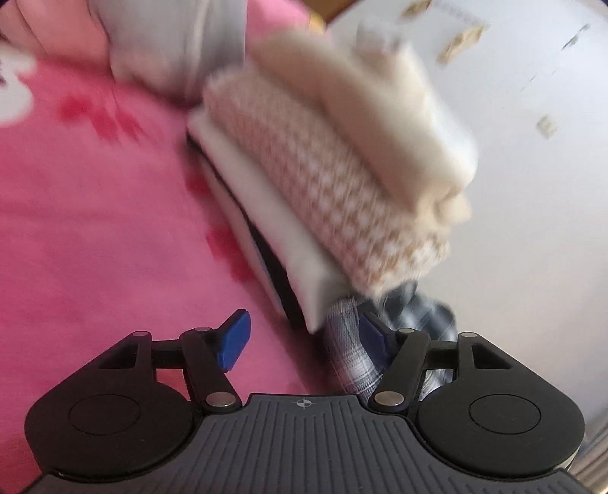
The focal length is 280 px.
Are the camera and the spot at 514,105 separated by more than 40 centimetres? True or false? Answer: true
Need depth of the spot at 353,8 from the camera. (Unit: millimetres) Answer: 1453
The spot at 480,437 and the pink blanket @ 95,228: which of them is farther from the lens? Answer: pink blanket @ 95,228
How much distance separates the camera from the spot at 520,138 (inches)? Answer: 37
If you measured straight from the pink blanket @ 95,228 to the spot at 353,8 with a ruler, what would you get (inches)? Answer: 87
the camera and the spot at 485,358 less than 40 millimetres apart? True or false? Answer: false
